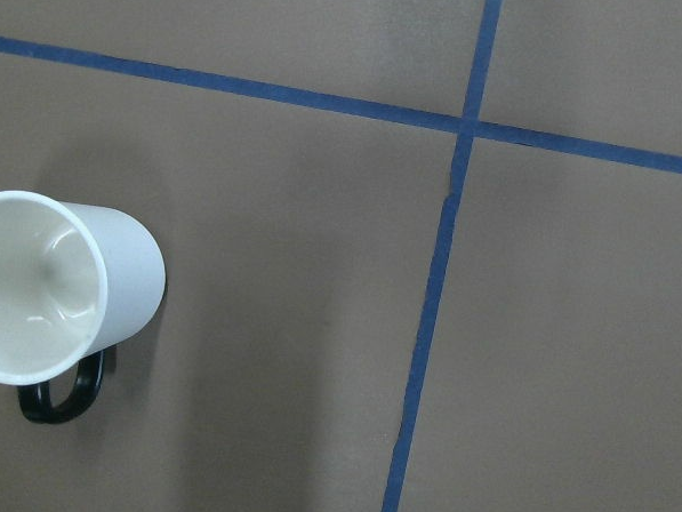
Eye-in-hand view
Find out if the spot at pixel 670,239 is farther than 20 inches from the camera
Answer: No
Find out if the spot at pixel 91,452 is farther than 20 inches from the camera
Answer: No
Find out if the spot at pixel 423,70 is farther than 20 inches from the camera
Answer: No
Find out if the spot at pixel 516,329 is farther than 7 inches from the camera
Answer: Yes
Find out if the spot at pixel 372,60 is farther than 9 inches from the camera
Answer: Yes
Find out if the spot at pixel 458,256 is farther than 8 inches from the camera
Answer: Yes
